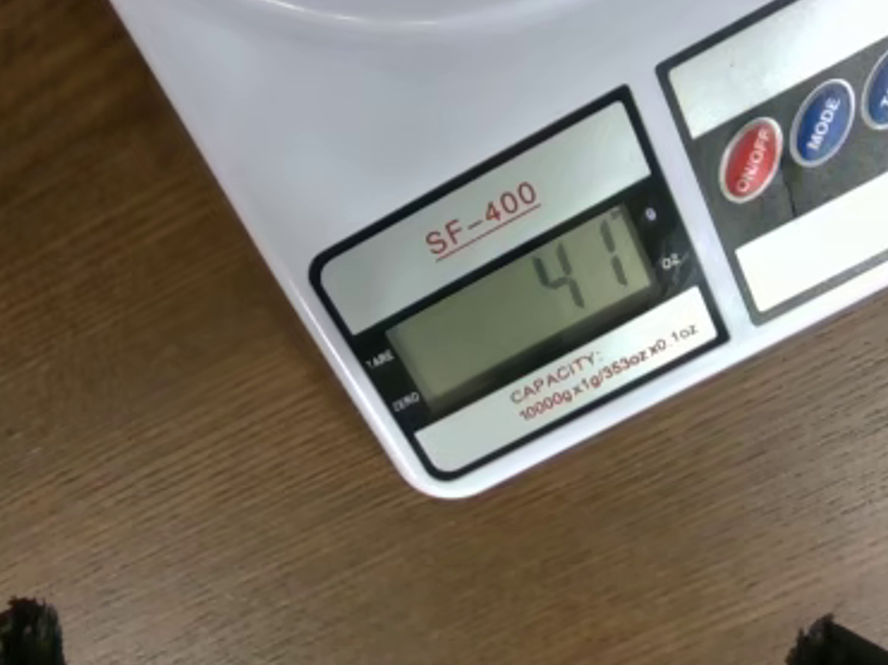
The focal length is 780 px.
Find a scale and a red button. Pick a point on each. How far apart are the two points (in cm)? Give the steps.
Scale: pixel (585, 163), depth ≈ 14.5 cm
Red button: pixel (750, 166), depth ≈ 14.7 cm
Gap across the image ≈ 3.2 cm
Depth gap = 14.7 - 14.5 = 0.2 cm
Total distance = √(gap across the image² + depth gap²) = √(3.2² + 0.2²) = 3.2 cm
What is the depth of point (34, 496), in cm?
18.4
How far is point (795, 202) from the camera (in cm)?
15.0
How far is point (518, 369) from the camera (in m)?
0.159
